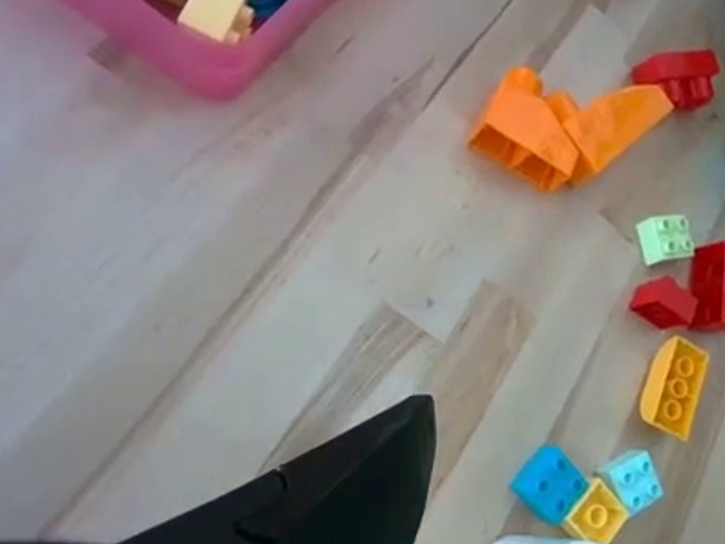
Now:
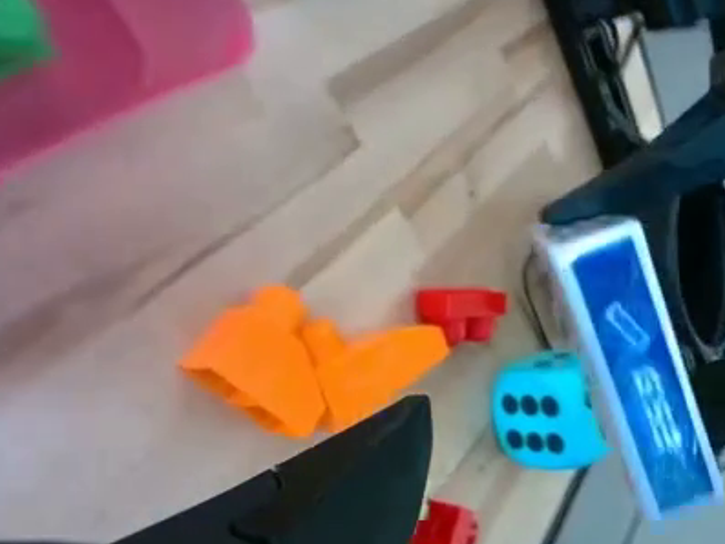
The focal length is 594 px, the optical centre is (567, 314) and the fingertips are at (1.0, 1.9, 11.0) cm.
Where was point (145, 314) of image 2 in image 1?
[435, 106]
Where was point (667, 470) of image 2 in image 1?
out of view
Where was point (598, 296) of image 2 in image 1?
out of view
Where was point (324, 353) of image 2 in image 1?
[566, 111]
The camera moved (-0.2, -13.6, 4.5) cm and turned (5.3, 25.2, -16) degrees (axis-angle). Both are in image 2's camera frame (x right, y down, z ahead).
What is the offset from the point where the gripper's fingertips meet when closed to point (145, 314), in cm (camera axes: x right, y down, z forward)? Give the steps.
In image 1: (435, 106)
Lens distortion: small
With the camera's turn undone = (435, 106) rotated by (-5.3, -25.2, 16) degrees = (196, 59)
Shift in y = 59 - 314 = -255 px
Pixels from centre = 59 - 314 = -255 px
Depth = (focal length * move down - pixels from centre * move ahead) / shift = (594 * (-13.6) - (-255) * 4.5) / (-255) = (-8078.4 - (-1147.5)) / (-255) = -6930.9 / (-255) = 27.2 cm
Right of the camera ≈ -19.6 cm
Down from the camera ≈ 0.0 cm
Offset = (right, down, depth) - fingertips = (-19.6, 0.0, 27.2) - (1.0, 1.9, 11.0) = (-20.6, -1.9, 16.2) cm
Between the fingers? no
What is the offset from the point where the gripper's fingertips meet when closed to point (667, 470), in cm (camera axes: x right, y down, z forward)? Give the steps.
In image 1: out of view, so can't triangulate
Depth by eye ≈ 13.0 cm
Right of the camera = (x - centre x) * depth / focal length = (667 - 567) * 13.0 / 594 = 2.2 cm
Down from the camera = (y - centre y) * depth / focal length = (470 - 314) * 13.0 / 594 = 3.4 cm
Offset = (right, down, depth) - fingertips = (2.2, 3.4, 13.0) - (1.0, 1.9, 11.0) = (1.2, 1.5, 2.0) cm
Between the fingers? no
